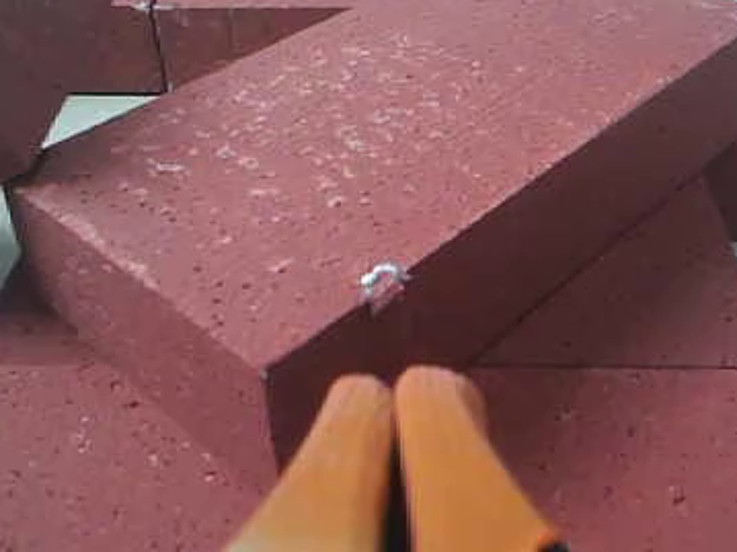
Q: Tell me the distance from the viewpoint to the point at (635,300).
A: Estimated at 0.313 m.
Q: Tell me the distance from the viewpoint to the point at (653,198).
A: Estimated at 0.341 m.
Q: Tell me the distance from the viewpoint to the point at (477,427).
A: Estimated at 0.105 m.
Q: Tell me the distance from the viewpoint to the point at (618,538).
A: Estimated at 0.252 m.
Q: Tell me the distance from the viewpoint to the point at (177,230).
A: Estimated at 0.267 m.
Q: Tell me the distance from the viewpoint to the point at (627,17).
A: Estimated at 0.349 m.
